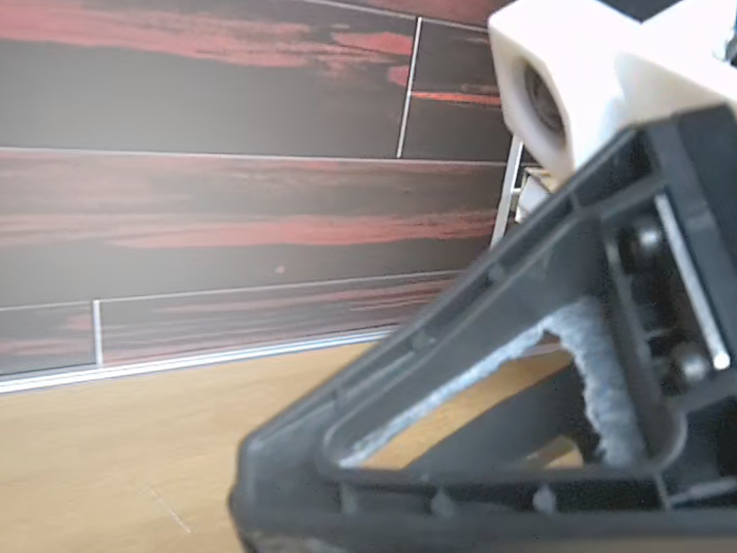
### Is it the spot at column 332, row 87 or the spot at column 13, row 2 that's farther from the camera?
the spot at column 332, row 87

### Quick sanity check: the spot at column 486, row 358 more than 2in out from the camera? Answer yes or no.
yes

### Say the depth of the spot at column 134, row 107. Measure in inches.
approximately 22.2in

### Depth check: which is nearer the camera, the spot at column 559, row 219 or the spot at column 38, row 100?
the spot at column 559, row 219

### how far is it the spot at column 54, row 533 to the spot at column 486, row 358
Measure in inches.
approximately 16.4in

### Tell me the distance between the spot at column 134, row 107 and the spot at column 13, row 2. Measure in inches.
approximately 3.2in

